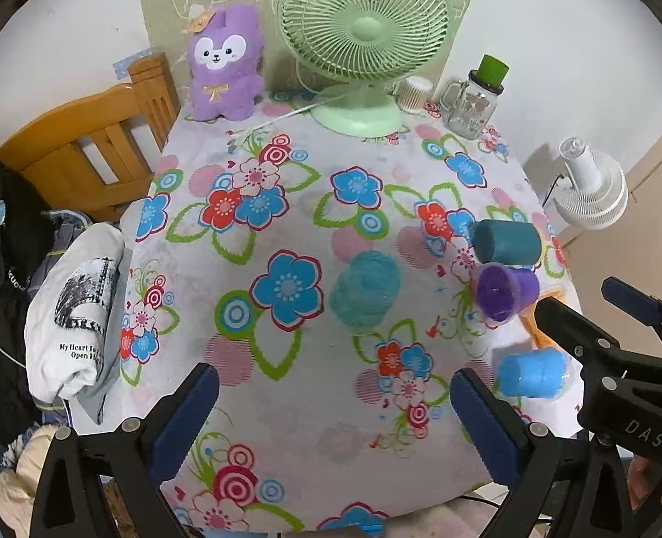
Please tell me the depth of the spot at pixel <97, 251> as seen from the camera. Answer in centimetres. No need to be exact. 44 centimetres
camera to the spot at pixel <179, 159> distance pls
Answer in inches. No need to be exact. 15 inches
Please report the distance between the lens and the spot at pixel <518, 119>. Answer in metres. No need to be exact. 0.58 metres
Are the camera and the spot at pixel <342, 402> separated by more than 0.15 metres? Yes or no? yes
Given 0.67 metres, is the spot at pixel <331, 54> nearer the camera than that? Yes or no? yes
